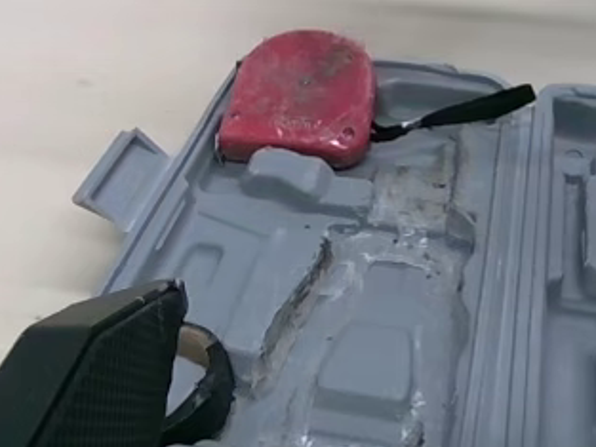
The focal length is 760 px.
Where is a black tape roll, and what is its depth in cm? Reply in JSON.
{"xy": [198, 417], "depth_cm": 20.4}
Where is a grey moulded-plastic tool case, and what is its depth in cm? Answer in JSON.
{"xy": [444, 310], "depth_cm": 24.9}
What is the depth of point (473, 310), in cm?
23.4
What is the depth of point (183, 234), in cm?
26.0
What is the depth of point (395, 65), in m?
0.32
